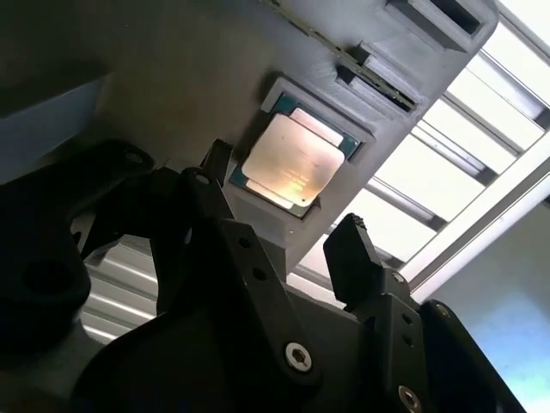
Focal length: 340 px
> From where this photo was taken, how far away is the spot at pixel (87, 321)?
roughly 0.263 m
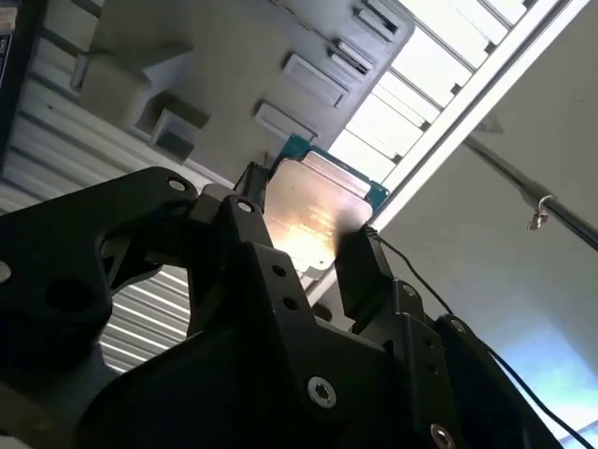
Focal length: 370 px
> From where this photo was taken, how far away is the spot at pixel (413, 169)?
roughly 0.372 m
